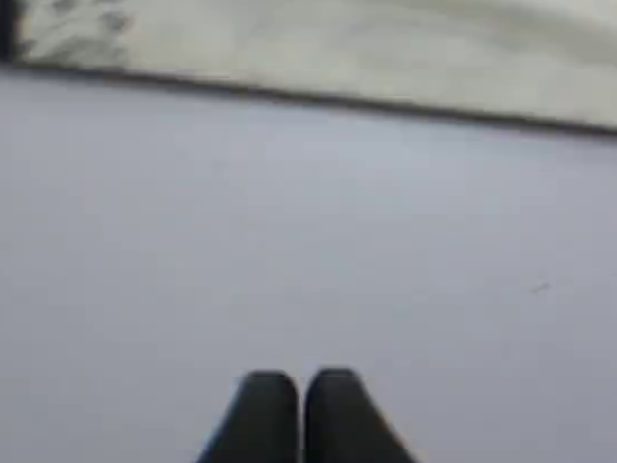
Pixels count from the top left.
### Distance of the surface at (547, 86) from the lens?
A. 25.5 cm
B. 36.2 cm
A

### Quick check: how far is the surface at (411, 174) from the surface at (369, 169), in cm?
1.1 cm.

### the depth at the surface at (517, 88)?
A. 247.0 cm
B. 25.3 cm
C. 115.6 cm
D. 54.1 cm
B

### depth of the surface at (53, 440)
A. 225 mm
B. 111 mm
A

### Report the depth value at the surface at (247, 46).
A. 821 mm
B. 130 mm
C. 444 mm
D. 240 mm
D

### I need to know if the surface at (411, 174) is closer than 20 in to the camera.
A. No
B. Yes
B

